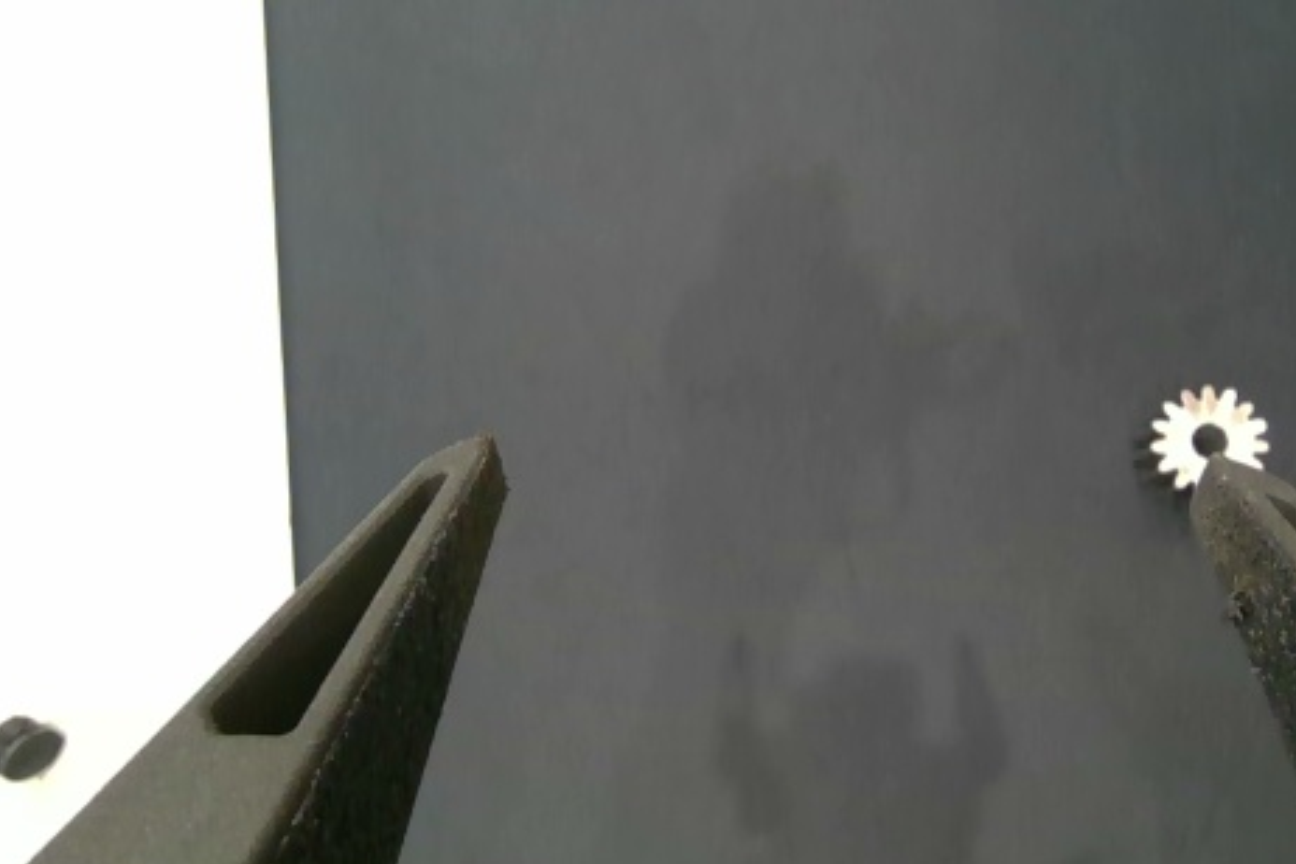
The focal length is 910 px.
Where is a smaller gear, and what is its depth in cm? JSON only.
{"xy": [1207, 424], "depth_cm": 41.0}
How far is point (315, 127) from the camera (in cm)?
50.0
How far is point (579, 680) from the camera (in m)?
0.45
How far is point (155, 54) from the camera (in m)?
0.52
